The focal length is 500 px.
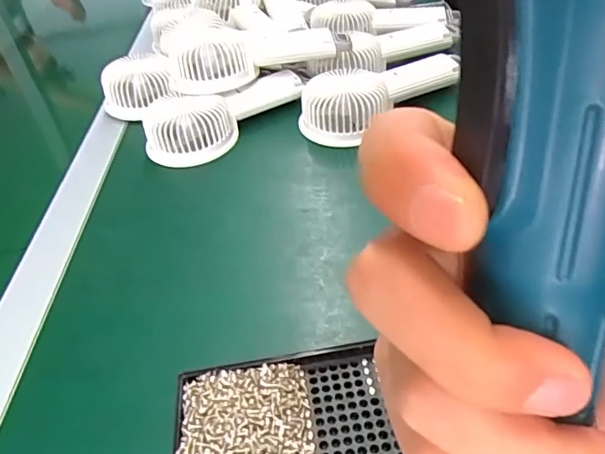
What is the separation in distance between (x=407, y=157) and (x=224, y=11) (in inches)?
22.19

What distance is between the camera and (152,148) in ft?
1.538

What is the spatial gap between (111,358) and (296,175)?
0.700 ft

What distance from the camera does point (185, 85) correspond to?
475 mm

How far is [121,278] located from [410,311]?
30.5cm

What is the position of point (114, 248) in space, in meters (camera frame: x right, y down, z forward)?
(-0.148, 0.017, 0.391)

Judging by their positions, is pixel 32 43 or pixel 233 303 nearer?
pixel 233 303

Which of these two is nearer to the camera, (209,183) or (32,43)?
(209,183)

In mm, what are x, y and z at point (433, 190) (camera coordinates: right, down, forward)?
(25, -7, 95)

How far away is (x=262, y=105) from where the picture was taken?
1.628 feet

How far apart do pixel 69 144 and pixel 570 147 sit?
1.470 m

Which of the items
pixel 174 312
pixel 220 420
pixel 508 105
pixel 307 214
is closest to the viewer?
pixel 508 105

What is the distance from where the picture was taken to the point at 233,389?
266 millimetres

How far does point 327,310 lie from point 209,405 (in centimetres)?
10.2

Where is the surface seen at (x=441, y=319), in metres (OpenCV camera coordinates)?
(0.028, 0.018, 0.099)

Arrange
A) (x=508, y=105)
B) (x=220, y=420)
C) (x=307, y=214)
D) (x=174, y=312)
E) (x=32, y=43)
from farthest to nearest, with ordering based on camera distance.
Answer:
(x=32, y=43) → (x=307, y=214) → (x=174, y=312) → (x=220, y=420) → (x=508, y=105)

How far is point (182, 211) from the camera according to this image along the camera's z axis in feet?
1.368

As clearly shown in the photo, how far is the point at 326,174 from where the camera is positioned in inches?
16.99

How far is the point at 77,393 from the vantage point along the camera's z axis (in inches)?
11.62

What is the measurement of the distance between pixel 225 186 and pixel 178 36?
0.215 meters

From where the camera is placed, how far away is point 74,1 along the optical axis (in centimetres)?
156.5

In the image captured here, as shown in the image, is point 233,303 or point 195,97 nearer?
point 233,303

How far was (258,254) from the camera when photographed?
373 mm
